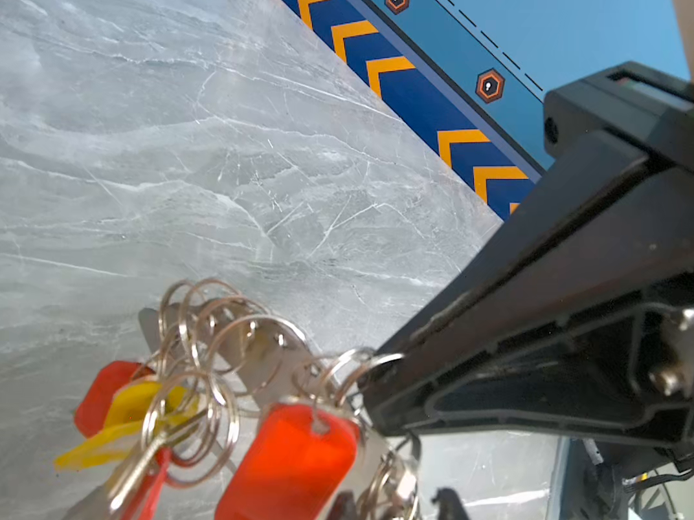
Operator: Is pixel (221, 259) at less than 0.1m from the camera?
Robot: No.
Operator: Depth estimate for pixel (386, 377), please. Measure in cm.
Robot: 9.7cm or so.
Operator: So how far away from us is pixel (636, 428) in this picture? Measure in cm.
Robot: That's 9.9cm.
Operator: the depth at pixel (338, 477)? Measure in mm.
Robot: About 95mm from the camera.
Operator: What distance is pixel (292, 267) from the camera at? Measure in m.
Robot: Depth: 0.378m.
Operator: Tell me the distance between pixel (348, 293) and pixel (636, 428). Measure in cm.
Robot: Roughly 30.0cm.
